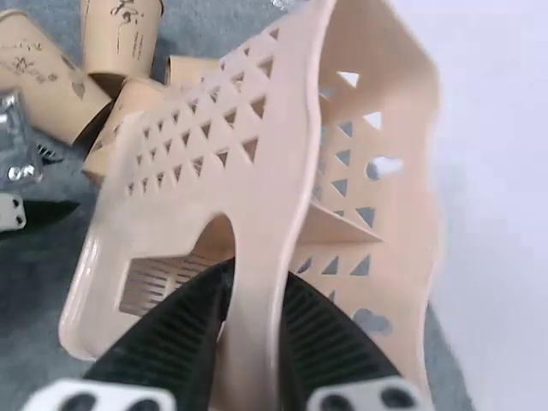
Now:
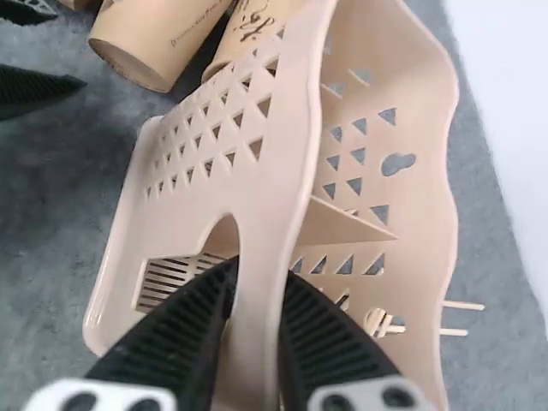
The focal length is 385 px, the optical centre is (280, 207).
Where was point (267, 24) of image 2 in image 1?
hidden
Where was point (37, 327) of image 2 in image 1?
[28, 389]
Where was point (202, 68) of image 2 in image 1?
hidden
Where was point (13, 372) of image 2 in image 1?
out of view
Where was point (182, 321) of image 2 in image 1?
on the gripper
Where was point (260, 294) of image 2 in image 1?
moved
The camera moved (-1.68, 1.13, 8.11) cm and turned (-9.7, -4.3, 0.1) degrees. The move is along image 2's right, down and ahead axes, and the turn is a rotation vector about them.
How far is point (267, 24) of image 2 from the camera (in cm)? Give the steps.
In image 1: hidden, so can't triangulate
Depth by eye ≈ 27.8 cm
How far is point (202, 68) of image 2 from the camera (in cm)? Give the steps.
In image 1: hidden, so can't triangulate
Depth by eye ≈ 29.5 cm
